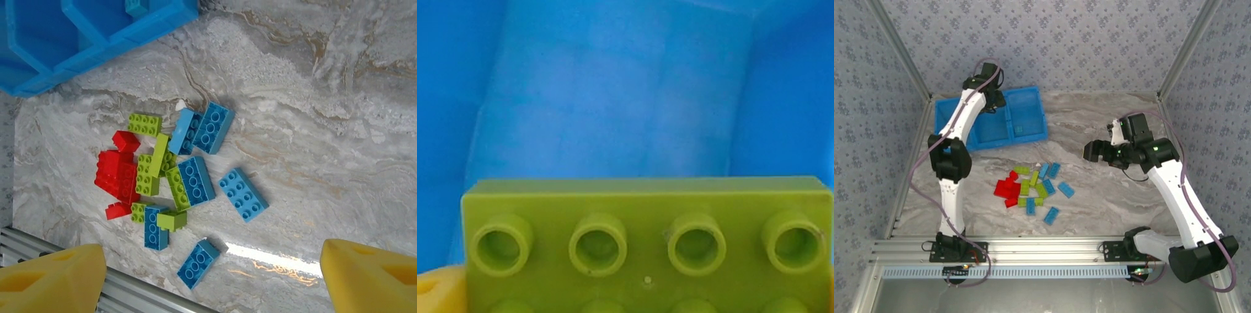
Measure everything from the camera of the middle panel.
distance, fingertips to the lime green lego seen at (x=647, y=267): 1.4 cm
